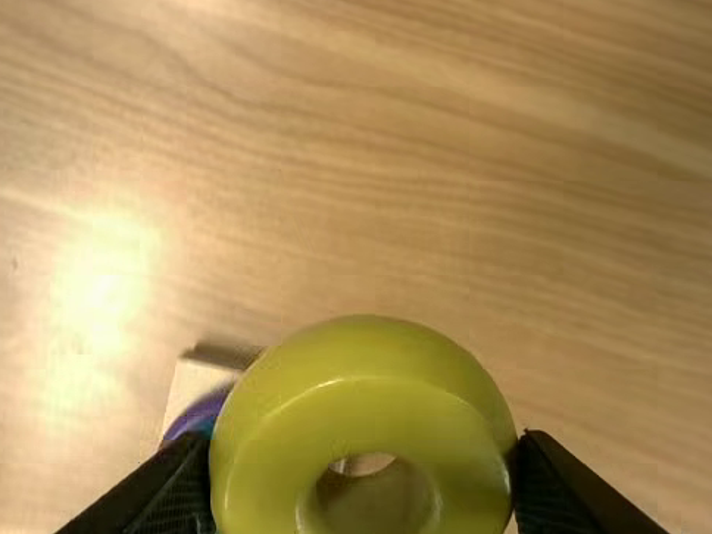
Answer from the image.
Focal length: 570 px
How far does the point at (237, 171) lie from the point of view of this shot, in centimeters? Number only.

26.3

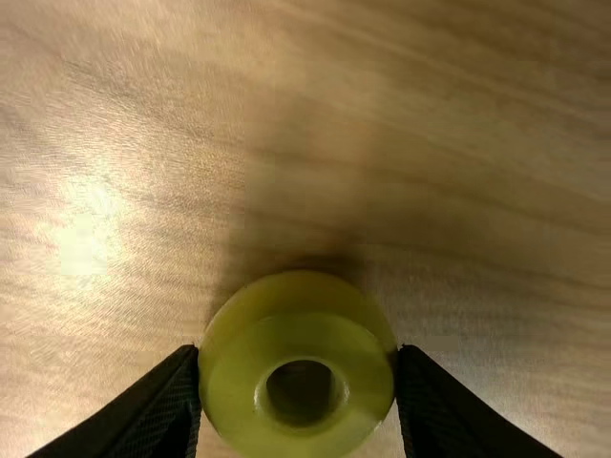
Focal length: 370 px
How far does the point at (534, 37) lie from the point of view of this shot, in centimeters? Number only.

8.7

